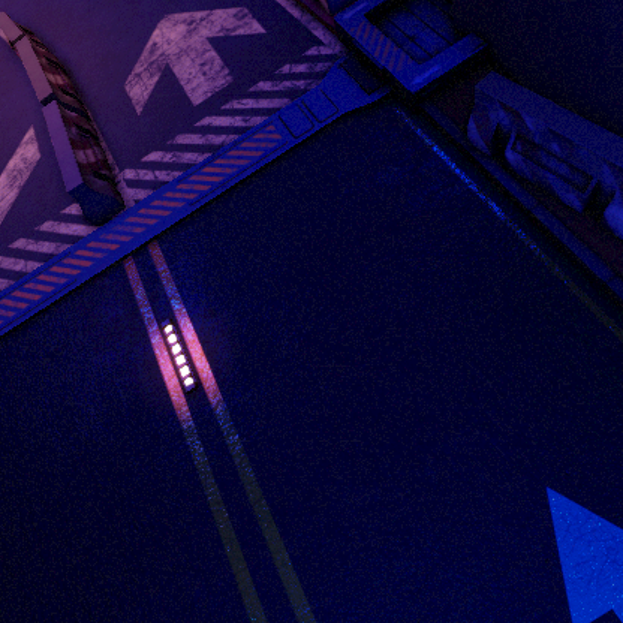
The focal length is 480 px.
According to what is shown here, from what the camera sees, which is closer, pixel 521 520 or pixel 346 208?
pixel 521 520

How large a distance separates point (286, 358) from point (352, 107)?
4.20 metres

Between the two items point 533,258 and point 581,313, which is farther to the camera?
point 533,258

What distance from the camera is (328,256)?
671cm

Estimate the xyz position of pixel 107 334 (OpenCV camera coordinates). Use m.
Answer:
(-3.09, 0.33, 7.41)

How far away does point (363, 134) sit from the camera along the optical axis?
7368mm

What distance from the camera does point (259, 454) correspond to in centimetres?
594

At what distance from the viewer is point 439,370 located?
5634 mm

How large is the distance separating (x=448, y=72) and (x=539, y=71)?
1.27m

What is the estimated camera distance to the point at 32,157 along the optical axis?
9.83 m

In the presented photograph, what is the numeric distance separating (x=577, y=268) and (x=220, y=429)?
4788mm

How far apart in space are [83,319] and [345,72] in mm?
5865

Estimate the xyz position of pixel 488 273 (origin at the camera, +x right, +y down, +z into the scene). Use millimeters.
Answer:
(2219, -490, 5884)

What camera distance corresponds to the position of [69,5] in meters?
11.9

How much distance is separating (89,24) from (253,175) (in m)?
7.29

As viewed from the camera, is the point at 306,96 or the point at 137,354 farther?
the point at 306,96

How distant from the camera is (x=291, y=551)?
541 cm

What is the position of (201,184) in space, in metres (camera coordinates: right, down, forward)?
(-1.81, -2.12, 7.92)

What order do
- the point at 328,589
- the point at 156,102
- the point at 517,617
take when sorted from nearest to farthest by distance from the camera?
the point at 517,617 < the point at 328,589 < the point at 156,102

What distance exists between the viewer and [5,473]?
7011 millimetres

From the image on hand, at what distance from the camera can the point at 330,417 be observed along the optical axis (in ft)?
19.2

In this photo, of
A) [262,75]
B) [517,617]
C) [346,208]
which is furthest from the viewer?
[262,75]

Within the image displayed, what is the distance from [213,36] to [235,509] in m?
8.87
